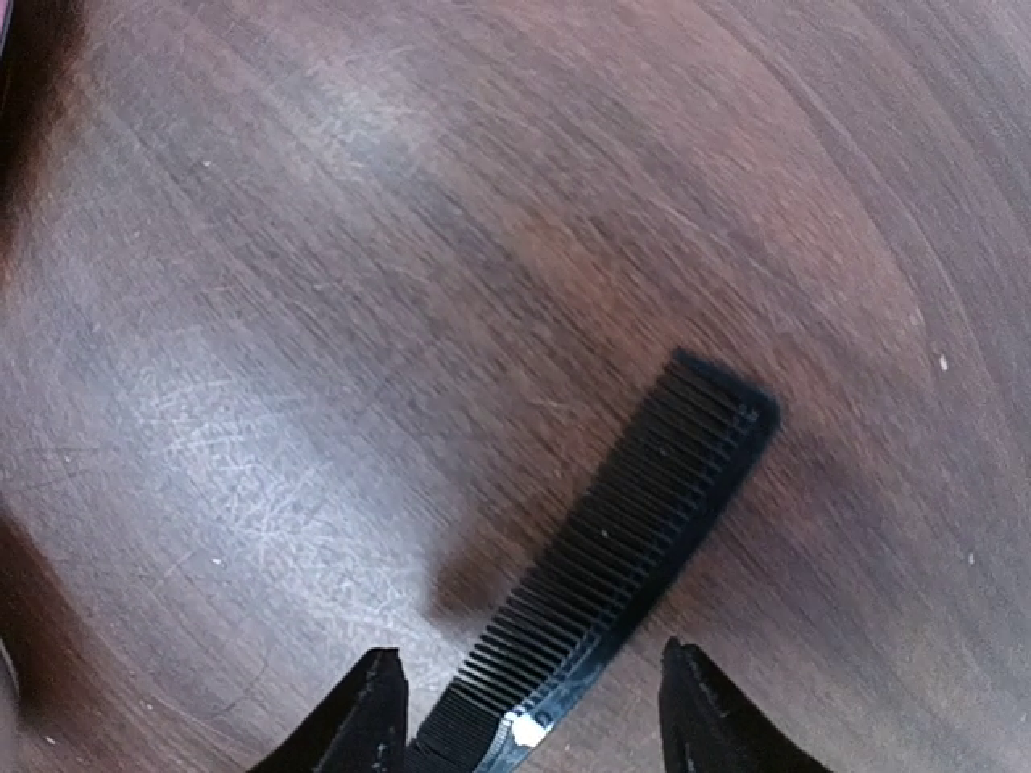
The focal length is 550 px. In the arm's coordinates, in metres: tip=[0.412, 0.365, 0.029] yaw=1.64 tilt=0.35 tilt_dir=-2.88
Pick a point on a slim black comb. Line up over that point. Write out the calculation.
Slim black comb: at (696, 435)
Where the gripper would land: (536, 643)
Offset right in the picture ≈ 0.030 m
Offset up in the picture ≈ 0.043 m
Picture right, in the arm's axes = (cos(yaw), sin(yaw)) = (cos(1.64), sin(1.64)) = (-0.069, 0.998)
Picture up, in the arm's axes = (-sin(yaw), cos(yaw)) = (-0.998, -0.069)
Move = offset right * picture right + offset up * picture up = 0.030 * (-0.069, 0.998) + 0.043 * (-0.998, -0.069) = (-0.045, 0.027) m
Target = tip + move = (0.412, 0.365) + (-0.045, 0.027) = (0.367, 0.392) m
Length of the move = sqrt((-0.045)^2 + 0.027^2) = 0.052 m
Lined up already (within 0.02 m)? 0.052 >= 0.02, so no
